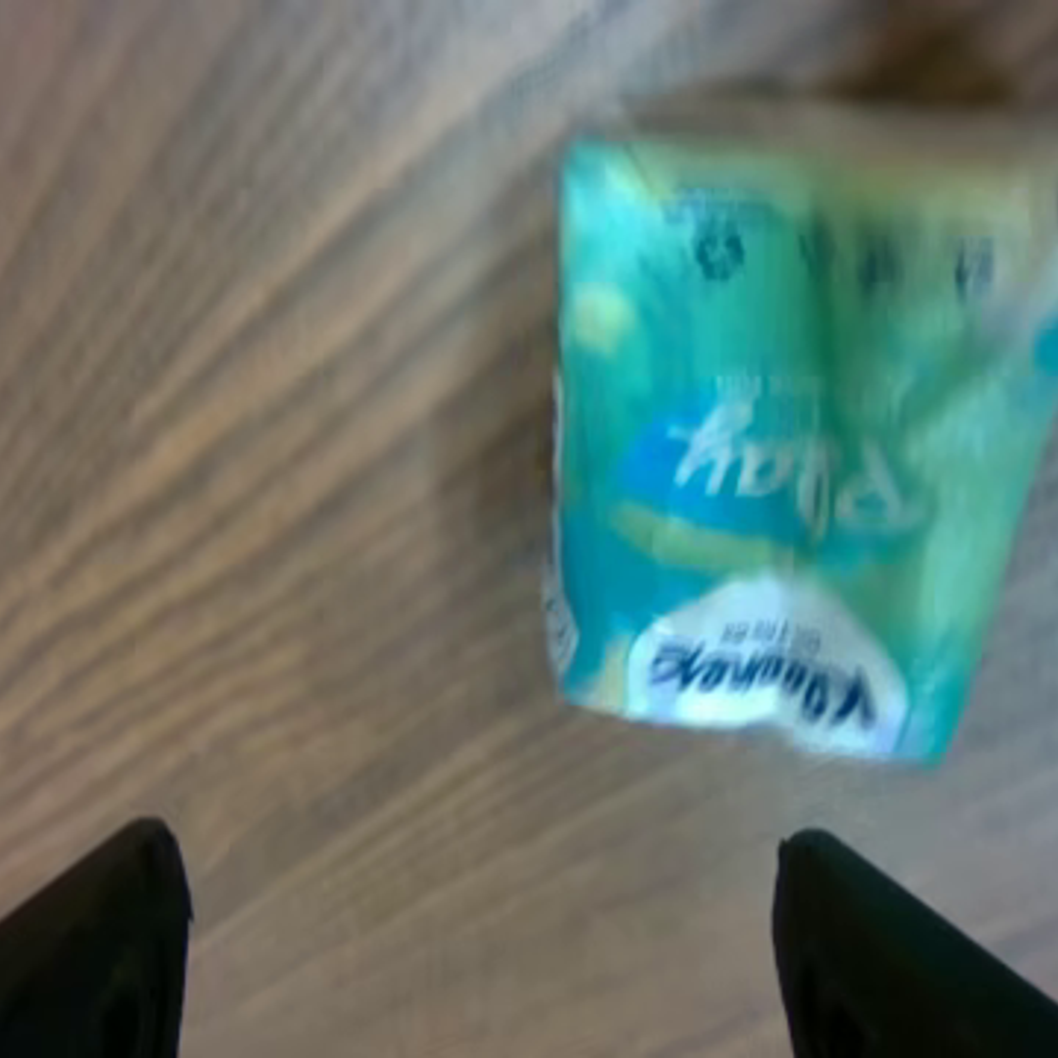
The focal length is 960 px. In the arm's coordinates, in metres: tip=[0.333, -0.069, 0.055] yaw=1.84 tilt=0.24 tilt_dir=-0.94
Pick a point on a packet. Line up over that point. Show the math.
Packet: at (821, 298)
Going straight down, the gripper lands at: (567, 649)
Offset right in the image ≈ 0.025 m
Offset up in the image ≈ 0.050 m
Image right, in the arm's axes = (cos(yaw), sin(yaw)) = (cos(1.84), sin(1.84)) = (-0.266, 0.964)
Image up, in the arm's axes = (-sin(yaw), cos(yaw)) = (-0.964, -0.266)
Move = offset right × image right + offset up × image up = 0.025 × (-0.266, 0.964) + 0.050 × (-0.964, -0.266) = (-0.055, 0.011) m
Target = tip + move = (0.333, -0.069) + (-0.055, 0.011) = (0.278, -0.058) m
Length of the move = √((-0.055)² + 0.011²) = 0.056 m
Lined up to begin with (within 0.02 m)? 0.056 ≥ 0.02, so no
